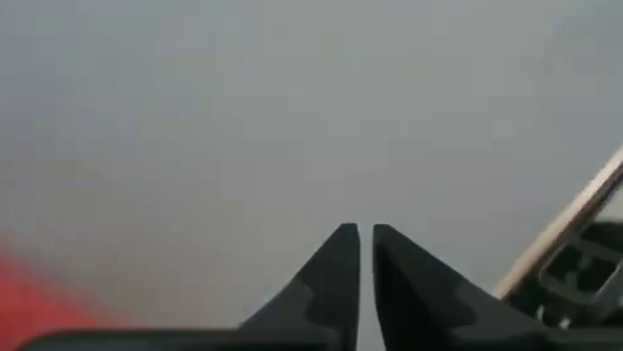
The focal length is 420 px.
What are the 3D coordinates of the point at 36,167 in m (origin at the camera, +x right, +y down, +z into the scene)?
(-0.129, -0.004, 0.202)

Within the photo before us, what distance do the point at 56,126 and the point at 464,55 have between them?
0.895 ft

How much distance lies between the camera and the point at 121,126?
0.215 m

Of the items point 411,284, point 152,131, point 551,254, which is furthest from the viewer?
point 551,254

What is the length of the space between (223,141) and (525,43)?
259mm

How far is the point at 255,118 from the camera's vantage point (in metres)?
0.248

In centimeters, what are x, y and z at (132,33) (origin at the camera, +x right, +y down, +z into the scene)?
(-8.9, -7.1, 21.0)

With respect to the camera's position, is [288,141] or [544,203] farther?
[544,203]

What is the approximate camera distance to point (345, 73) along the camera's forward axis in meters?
0.270

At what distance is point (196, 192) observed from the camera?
239mm

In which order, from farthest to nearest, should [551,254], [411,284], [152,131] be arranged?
1. [551,254]
2. [152,131]
3. [411,284]

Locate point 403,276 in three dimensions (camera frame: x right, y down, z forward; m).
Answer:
(0.017, 0.018, 0.076)

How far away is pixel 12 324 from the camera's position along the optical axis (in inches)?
8.18

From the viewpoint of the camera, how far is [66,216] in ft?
0.692

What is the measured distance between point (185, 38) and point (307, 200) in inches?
4.73

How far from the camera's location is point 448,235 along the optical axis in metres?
0.338

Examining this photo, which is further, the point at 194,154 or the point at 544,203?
the point at 544,203

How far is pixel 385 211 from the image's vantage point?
305 millimetres

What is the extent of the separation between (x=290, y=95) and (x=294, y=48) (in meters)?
0.028

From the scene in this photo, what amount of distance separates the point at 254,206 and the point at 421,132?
5.41 inches

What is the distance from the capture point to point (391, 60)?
0.286 m

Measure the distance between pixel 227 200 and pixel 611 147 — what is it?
0.382 m

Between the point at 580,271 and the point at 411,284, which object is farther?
the point at 580,271
